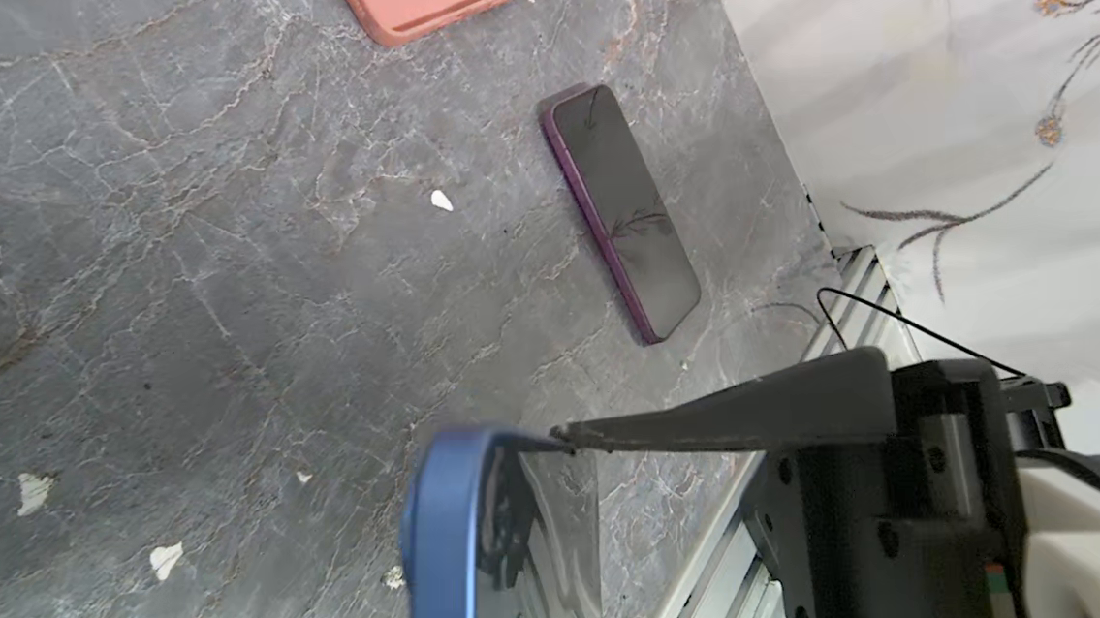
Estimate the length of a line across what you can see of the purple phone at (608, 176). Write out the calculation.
Actual size: about 14.8 cm
Endpoints: (569, 92), (678, 324)
Size in pixels = sqrt((678 - 569)^2 + (324 - 92)^2) = 256 px
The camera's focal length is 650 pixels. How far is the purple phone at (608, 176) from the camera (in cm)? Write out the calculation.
Distance = focal length * actual size / size in pixels = 650 * 14.8 / 256 = 37.6 cm
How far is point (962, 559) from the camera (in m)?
0.15
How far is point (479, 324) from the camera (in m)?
0.31
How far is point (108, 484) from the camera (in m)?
0.20
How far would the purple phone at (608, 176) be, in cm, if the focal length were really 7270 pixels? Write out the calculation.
Distance = focal length * actual size / size in pixels = 7270 * 14.8 / 256 = 420.3 cm
